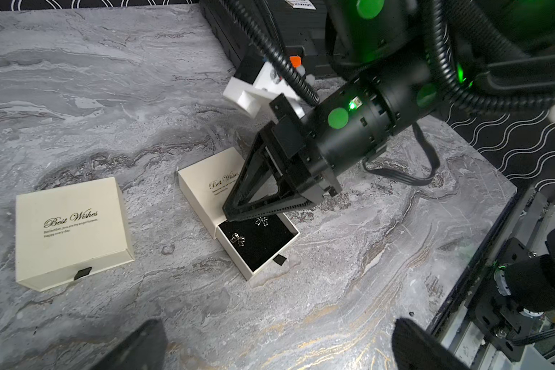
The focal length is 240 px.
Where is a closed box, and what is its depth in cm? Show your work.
Pixel: (68, 232)
Endpoints: (59, 187), (76, 276)
Apparent size = sqrt((76 - 59)**2 + (276 - 187)**2) = 91 px
True size ~ 8.3 cm
Distance = focal length * true size / apparent size = 240 * 8.3 / 91 = 21.9 cm
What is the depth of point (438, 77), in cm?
15.5
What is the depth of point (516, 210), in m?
0.48
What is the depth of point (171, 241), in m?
0.27
